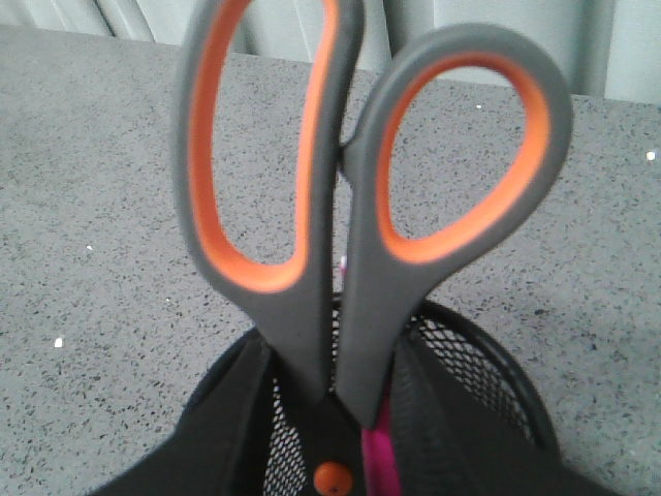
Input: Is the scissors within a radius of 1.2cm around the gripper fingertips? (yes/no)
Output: No.
